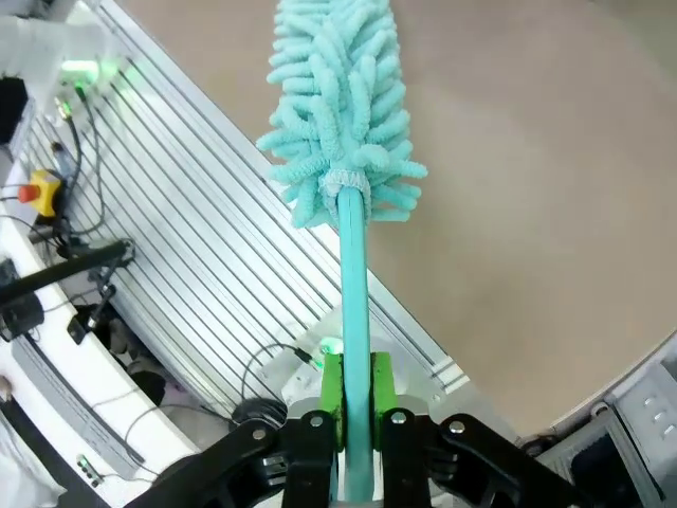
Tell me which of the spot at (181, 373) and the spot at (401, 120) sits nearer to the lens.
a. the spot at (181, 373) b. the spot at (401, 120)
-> b
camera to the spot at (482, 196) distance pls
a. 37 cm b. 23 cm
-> a
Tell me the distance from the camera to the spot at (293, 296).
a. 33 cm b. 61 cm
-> b
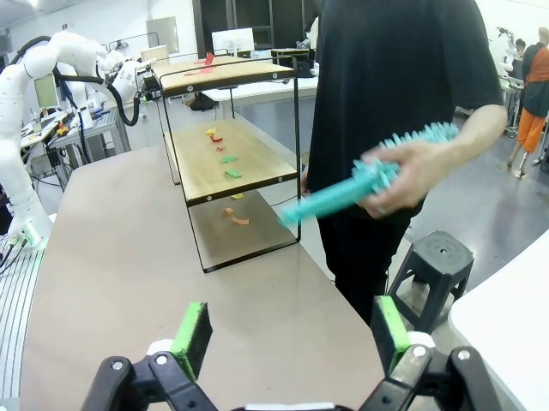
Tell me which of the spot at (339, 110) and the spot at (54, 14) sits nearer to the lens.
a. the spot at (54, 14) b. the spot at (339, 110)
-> b
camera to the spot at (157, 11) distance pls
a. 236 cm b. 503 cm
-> b
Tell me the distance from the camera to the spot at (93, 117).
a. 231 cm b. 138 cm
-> a
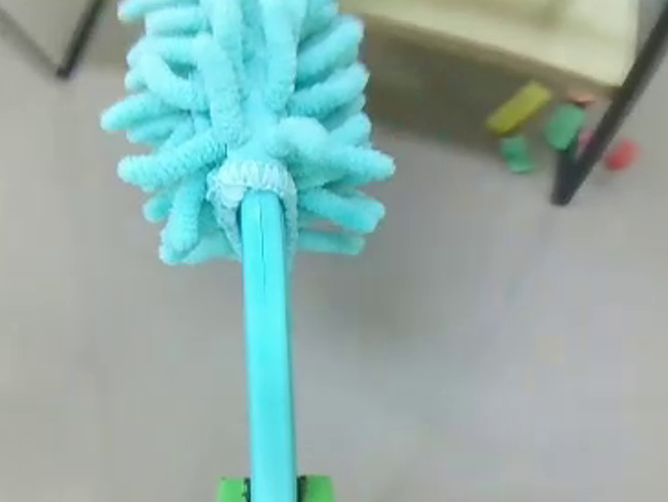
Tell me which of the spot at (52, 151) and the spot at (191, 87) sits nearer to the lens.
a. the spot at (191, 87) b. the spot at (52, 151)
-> a
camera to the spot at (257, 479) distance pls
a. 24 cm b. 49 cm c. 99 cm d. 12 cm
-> d
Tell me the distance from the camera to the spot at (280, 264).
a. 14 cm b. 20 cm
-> a
